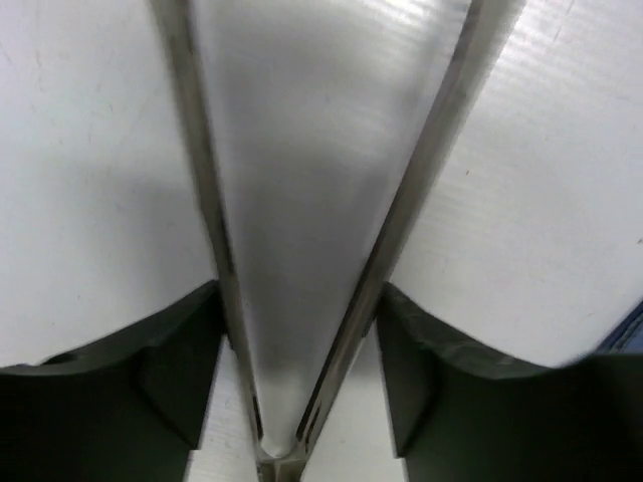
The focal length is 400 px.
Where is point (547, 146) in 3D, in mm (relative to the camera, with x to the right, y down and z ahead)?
(73, -31, 122)

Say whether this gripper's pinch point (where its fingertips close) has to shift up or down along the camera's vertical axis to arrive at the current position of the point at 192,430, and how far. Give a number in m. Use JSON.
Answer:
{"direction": "down", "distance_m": 0.026}

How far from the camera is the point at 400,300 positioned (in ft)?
0.394

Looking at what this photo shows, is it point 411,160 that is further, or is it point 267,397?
point 267,397

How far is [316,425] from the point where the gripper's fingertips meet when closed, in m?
0.080

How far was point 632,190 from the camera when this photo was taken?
5.02 inches

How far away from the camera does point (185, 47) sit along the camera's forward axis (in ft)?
0.369

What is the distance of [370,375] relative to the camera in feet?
0.368

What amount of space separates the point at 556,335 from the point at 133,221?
169 mm

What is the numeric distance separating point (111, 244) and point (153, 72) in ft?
0.211

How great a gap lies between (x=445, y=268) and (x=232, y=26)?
105 mm

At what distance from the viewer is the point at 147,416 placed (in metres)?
0.067

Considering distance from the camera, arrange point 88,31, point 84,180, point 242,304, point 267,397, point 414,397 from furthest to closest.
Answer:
point 267,397
point 242,304
point 84,180
point 88,31
point 414,397

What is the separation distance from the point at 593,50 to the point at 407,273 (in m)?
0.086

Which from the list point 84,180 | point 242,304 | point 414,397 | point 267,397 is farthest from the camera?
point 267,397

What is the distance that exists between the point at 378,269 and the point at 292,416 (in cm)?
8.9

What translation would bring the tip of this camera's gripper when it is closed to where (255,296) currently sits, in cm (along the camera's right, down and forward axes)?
(-1.7, 0.3, 0.3)

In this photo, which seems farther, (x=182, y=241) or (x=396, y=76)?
(x=182, y=241)

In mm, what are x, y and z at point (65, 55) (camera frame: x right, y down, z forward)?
(-73, -56, 115)

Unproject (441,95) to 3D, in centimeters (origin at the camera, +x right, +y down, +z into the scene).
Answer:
(3.8, -4.4, 11.6)

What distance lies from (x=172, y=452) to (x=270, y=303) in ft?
0.258

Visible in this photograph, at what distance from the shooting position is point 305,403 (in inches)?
7.13

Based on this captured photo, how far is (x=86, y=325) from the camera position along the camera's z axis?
16.4 centimetres

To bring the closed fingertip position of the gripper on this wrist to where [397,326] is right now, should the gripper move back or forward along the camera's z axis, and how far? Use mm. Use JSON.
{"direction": "back", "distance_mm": 54}

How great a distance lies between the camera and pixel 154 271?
5.89 inches

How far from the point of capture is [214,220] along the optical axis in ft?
0.454
